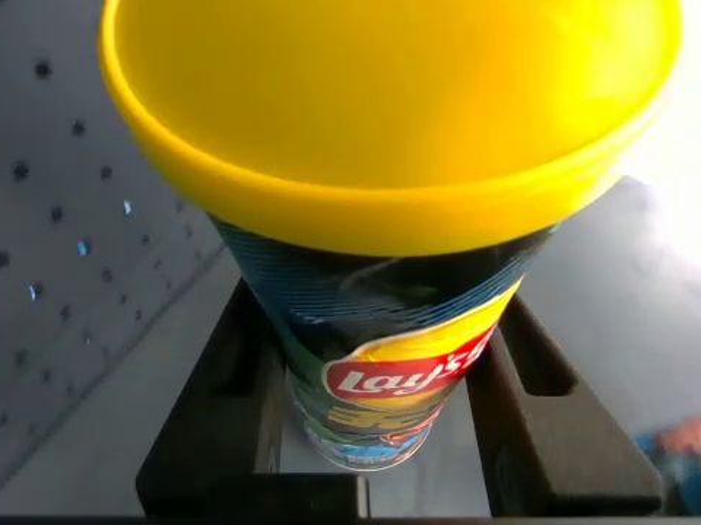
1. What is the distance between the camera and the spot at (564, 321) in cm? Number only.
28.3
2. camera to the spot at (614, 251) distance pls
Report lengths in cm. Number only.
31.0
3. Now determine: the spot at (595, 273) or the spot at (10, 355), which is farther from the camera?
spot at (595, 273)
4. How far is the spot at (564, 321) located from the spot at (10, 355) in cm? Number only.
28.8
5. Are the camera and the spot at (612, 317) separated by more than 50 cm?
No.
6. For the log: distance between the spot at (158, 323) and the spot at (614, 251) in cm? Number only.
29.0
